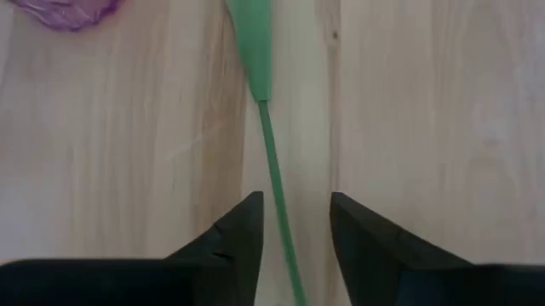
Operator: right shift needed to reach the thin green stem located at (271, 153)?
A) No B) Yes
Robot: A
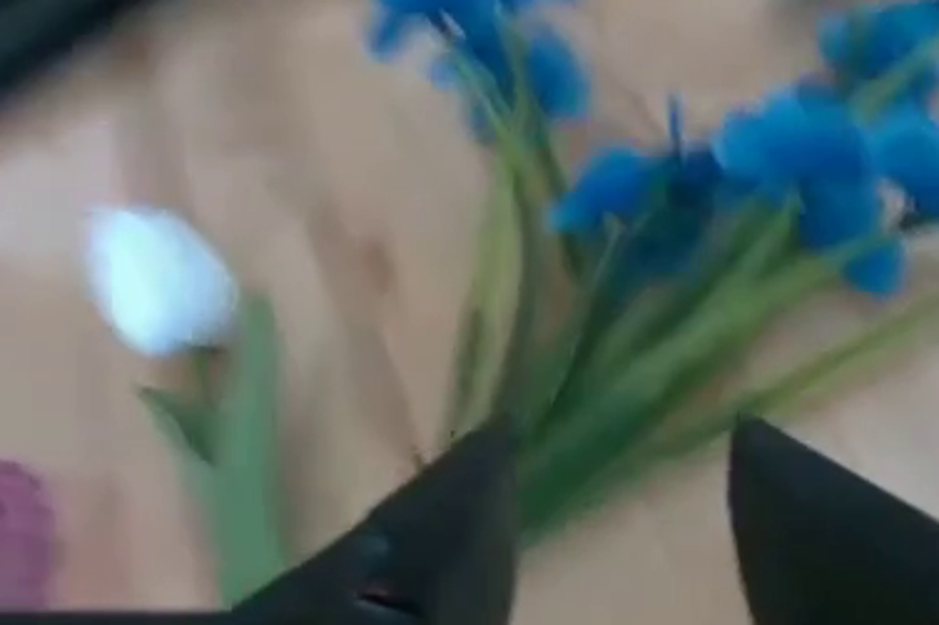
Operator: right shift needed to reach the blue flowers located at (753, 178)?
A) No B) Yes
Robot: B
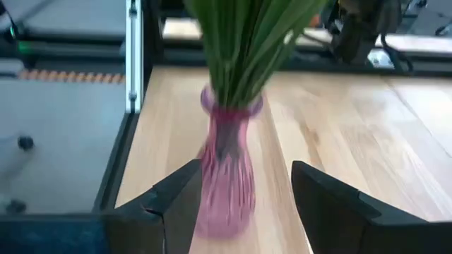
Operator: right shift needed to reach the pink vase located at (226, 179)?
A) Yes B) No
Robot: B
